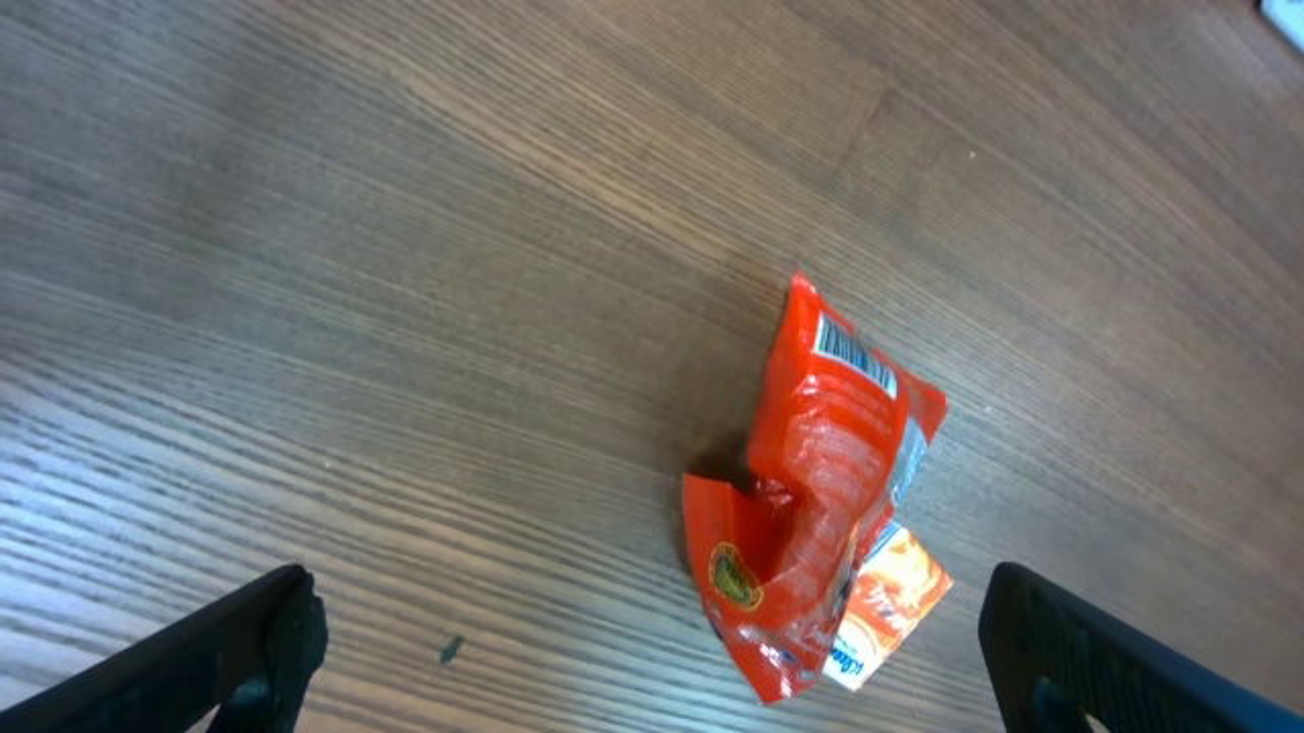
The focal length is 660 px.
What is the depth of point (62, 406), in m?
0.21
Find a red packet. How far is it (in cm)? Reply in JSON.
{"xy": [826, 459], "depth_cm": 24.0}
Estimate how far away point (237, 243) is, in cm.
21.5
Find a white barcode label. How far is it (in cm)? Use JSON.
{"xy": [856, 363], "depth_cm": 25.1}
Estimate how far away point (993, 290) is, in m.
0.30
